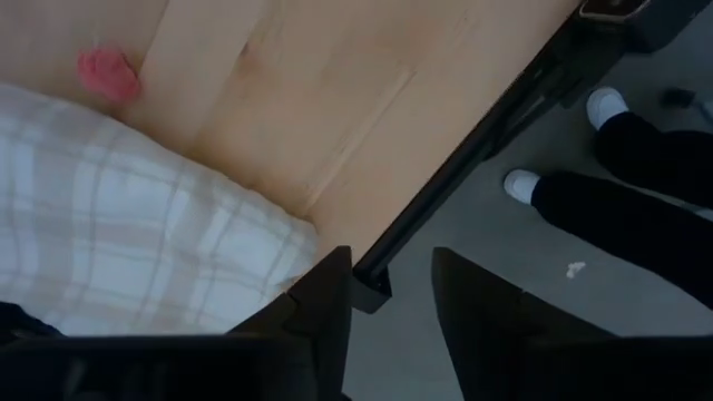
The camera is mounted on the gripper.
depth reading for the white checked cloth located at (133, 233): 23.1 cm
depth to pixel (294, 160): 25.6 cm
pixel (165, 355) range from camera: 3.5 cm
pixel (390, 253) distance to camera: 29.6 cm
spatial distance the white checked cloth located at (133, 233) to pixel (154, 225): 1.5 cm
